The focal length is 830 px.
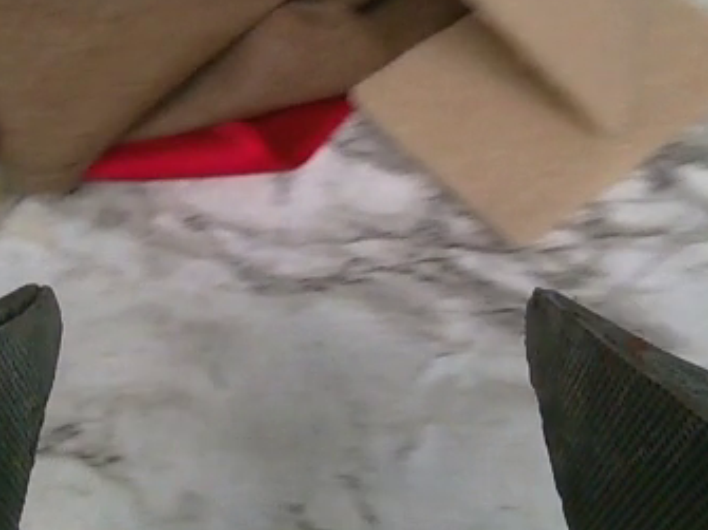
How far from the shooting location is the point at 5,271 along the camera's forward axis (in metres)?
0.324

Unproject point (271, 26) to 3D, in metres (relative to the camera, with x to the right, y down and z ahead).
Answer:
(-0.033, -0.096, 0.327)

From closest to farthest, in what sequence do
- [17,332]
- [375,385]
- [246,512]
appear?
[17,332] → [246,512] → [375,385]

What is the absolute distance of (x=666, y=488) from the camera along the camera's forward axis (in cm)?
9.6

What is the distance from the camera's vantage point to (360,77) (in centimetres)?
34.6

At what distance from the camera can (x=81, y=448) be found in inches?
10.92

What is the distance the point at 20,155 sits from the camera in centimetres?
30.1

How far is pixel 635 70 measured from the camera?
32.9 centimetres

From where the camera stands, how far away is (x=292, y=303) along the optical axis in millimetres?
303

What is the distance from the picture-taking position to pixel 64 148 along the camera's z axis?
0.305 meters

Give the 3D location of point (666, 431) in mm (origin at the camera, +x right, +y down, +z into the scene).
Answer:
(35, 18, 96)

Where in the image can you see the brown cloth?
[151, 13]

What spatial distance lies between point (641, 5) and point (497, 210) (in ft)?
0.386

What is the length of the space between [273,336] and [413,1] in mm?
182

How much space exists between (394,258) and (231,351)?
6.9 centimetres

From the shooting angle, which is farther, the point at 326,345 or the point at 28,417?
the point at 326,345

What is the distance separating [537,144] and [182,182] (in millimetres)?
144

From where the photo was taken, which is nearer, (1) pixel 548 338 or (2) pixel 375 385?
(1) pixel 548 338
